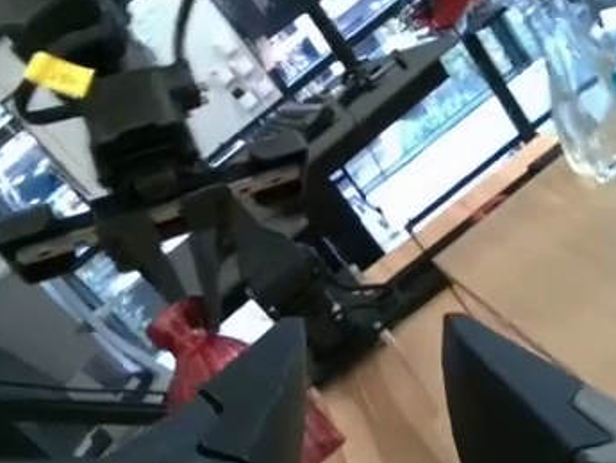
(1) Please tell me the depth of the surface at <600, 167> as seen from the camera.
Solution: 0.368 m
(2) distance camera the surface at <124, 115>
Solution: 0.297 m
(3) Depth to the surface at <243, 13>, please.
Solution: 1.393 m
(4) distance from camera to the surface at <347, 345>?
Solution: 0.675 m
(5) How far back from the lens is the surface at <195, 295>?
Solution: 0.321 m
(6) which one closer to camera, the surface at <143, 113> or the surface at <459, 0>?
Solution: The surface at <143, 113>
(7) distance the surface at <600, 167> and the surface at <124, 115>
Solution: 0.291 m
